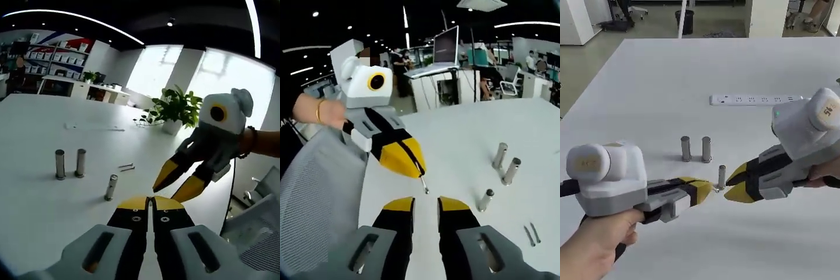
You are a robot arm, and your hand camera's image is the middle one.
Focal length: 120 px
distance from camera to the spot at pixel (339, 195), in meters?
Close to 0.24 meters.
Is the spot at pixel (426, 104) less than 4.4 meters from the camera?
Yes
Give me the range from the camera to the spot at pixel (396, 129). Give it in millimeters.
I'd say 159 millimeters.
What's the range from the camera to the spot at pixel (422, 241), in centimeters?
About 15 centimeters from the camera.
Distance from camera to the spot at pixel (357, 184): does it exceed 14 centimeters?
Yes
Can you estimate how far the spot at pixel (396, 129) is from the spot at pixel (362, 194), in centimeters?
About 20 centimeters, straight-line.
